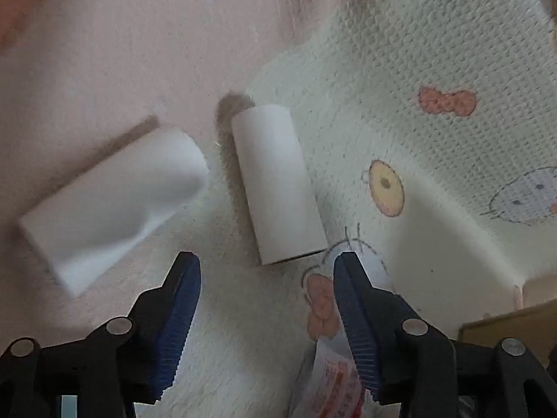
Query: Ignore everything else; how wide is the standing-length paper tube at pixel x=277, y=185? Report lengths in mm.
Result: 43 mm
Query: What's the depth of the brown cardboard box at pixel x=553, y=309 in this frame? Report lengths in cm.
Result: 22.1 cm
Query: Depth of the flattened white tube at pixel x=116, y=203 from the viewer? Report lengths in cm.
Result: 15.4 cm
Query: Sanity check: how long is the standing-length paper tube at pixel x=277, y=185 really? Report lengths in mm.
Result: 105 mm
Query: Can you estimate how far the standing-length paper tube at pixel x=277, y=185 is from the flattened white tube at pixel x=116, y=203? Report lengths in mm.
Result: 102 mm
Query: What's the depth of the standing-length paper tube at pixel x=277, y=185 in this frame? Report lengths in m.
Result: 0.219 m
